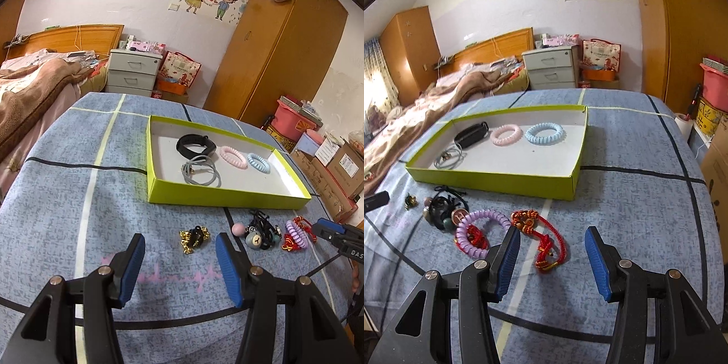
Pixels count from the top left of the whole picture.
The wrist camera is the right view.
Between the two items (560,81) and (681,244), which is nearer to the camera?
(681,244)

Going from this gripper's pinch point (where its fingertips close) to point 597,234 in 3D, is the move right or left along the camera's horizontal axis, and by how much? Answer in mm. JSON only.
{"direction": "right", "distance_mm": 28}

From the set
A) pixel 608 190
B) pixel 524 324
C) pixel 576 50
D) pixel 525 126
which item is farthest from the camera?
pixel 576 50

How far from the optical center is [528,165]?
20.6cm

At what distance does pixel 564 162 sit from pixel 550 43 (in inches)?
61.98

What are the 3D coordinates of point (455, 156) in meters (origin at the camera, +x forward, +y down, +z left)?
(0.259, -0.044, 0.152)

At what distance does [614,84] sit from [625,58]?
0.352 meters

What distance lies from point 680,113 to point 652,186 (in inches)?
39.91

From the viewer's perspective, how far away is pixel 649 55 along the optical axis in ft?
2.867

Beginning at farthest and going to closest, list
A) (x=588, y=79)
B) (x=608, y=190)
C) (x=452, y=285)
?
(x=588, y=79), (x=608, y=190), (x=452, y=285)

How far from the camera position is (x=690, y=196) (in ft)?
0.443

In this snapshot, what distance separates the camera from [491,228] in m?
0.157

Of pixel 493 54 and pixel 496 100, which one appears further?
pixel 493 54

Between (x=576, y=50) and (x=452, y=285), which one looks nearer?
(x=452, y=285)

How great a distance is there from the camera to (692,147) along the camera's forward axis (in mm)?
738

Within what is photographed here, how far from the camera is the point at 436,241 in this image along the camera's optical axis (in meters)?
0.153

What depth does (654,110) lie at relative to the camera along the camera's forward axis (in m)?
0.265

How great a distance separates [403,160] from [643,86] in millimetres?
1751

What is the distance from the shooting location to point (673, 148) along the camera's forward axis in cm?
18.6

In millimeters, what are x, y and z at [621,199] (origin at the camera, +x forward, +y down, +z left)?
(152, 16, -71)

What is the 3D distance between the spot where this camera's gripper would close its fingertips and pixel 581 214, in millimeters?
37

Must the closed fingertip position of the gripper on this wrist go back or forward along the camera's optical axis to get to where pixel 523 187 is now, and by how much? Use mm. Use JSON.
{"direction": "forward", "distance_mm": 36}

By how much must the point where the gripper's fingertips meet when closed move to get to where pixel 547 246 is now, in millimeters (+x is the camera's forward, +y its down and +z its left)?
(2, 10, 4)

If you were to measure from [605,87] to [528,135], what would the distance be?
1473 mm

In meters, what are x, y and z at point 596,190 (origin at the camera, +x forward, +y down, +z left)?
(0.165, 0.008, -0.050)

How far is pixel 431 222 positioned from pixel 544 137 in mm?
183

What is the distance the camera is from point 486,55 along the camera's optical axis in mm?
1472
